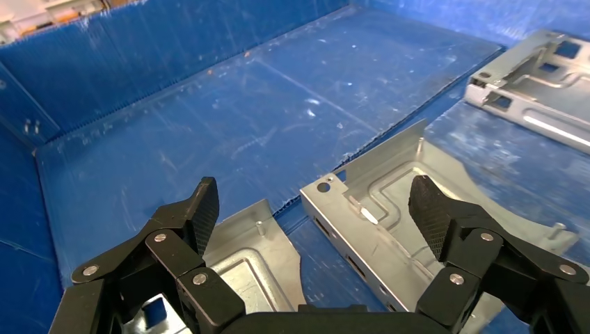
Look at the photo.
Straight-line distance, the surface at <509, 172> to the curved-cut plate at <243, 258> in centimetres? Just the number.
19.2
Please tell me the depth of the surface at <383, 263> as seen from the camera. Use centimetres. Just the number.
15.7
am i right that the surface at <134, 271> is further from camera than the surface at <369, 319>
Yes
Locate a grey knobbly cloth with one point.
No grey knobbly cloth in view
